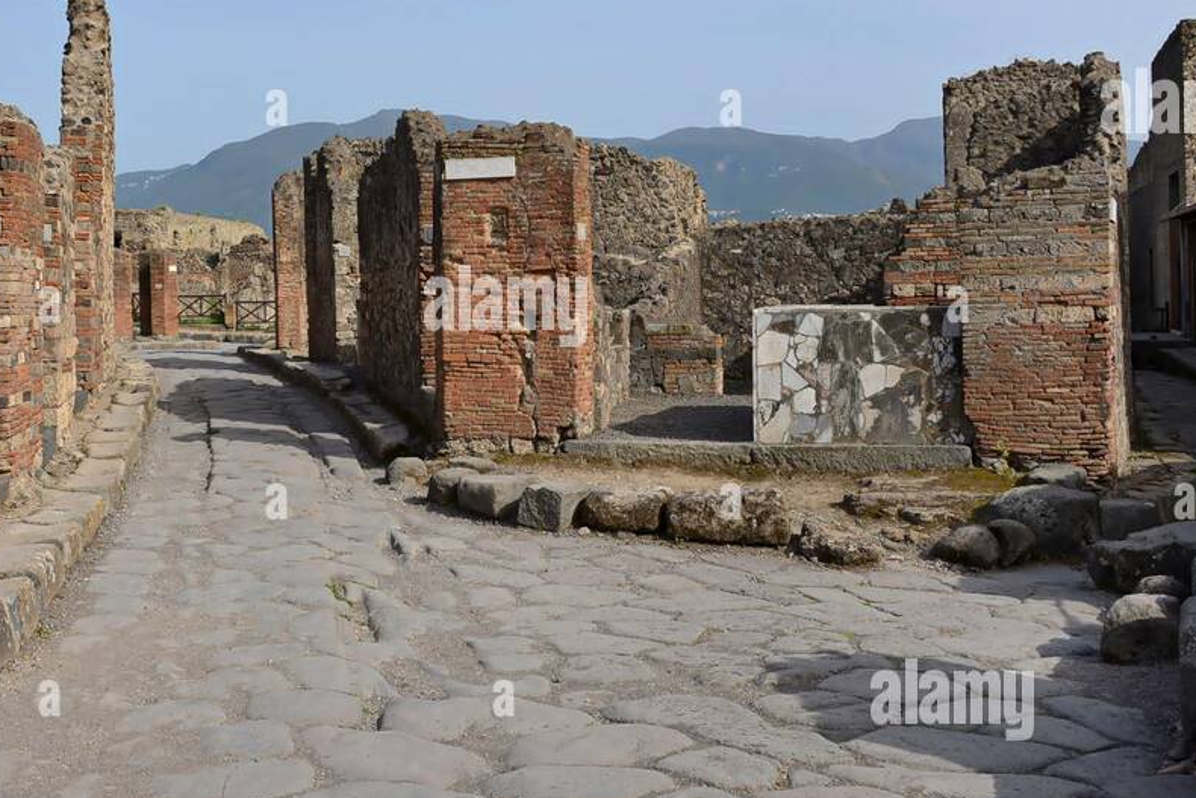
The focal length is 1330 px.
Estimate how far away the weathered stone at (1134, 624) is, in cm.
543.9
